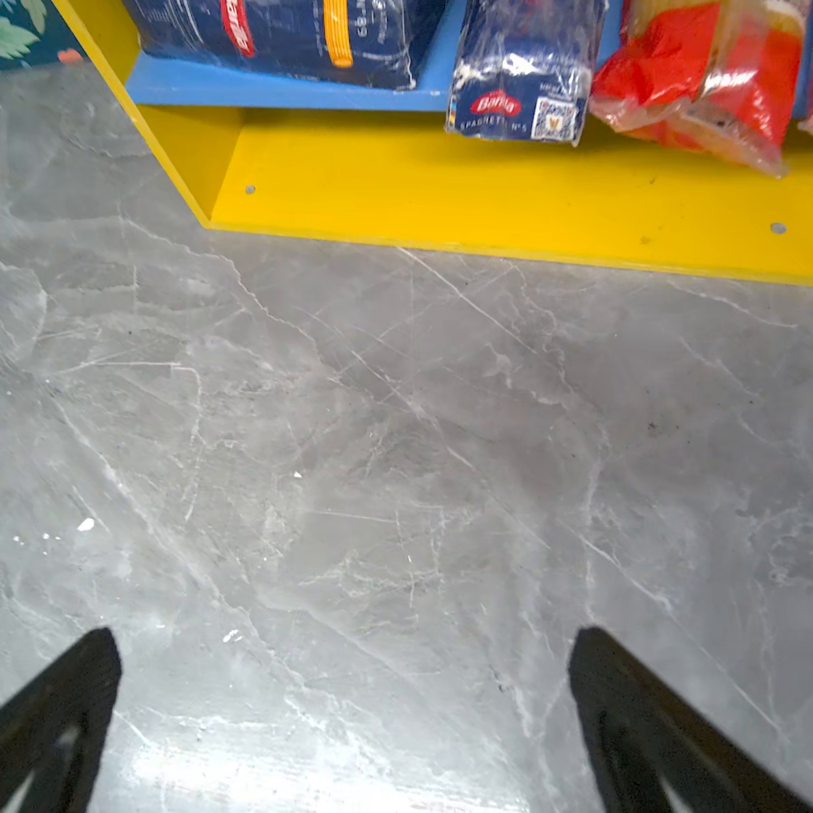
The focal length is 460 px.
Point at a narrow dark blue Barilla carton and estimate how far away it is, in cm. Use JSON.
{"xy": [527, 53], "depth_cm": 20.2}
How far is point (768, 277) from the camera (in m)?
0.333
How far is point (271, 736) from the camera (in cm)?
29.8
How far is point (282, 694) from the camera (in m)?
0.305
